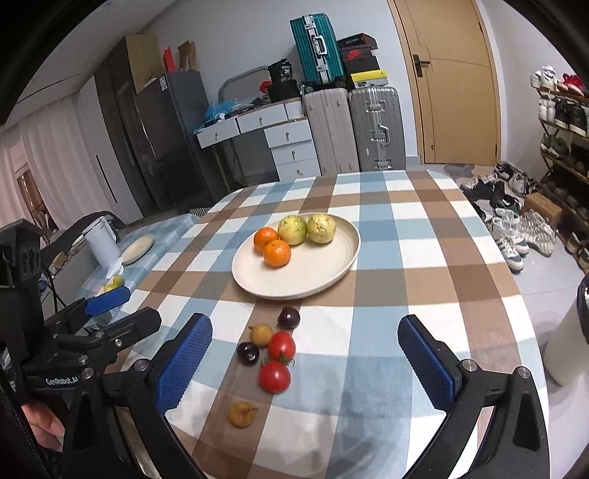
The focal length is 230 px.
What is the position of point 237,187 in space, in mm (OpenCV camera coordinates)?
(-822, -815, 2592)

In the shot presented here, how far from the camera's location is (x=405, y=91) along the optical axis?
1.767 m

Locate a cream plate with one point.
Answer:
(324, 275)

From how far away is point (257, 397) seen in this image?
199mm

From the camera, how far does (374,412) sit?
163mm

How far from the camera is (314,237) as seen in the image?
0.365 metres

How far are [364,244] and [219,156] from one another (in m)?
2.473

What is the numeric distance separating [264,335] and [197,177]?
244.4 cm

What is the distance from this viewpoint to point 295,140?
5.621 ft

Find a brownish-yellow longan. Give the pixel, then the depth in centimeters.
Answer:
(260,334), 23.8 centimeters

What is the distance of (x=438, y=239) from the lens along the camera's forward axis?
1.082 feet

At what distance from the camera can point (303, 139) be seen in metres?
1.692

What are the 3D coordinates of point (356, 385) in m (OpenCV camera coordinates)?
(0.050, 0.128, 0.191)

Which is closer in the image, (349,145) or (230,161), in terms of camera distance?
(349,145)

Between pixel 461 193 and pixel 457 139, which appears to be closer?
pixel 461 193

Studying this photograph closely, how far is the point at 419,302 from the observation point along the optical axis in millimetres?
249

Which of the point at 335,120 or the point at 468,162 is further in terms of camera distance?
the point at 468,162

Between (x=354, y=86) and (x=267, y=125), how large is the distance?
2.637 ft

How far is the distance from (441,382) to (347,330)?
0.188 meters

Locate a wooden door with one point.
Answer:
(453, 81)
